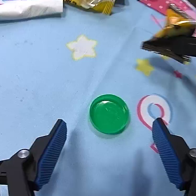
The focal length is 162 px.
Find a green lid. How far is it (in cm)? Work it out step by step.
Pixel: (109, 117)
Edges: (89, 109), (130, 119)
Apparent span = sqrt((130 - 89)**2 + (119 - 109)**2) = 42 px
True span ~ 4.0 cm
Distance from the camera = focal length * true span / apparent span = 162 * 4.0 / 42 = 15.4 cm
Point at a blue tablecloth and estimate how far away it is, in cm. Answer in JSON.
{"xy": [15, 90], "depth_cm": 14.6}
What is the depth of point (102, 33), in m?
0.206
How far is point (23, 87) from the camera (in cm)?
14.9
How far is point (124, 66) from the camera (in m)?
0.185
